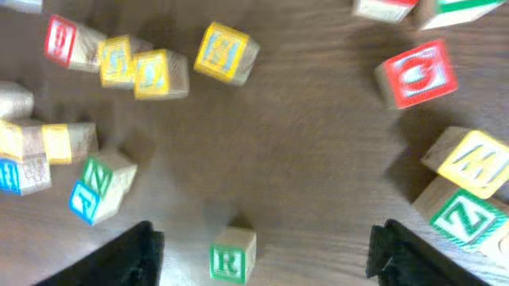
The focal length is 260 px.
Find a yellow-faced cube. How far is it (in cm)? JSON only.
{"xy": [225, 52], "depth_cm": 17.8}
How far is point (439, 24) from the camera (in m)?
0.159
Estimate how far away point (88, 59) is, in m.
0.233
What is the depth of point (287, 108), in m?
0.202
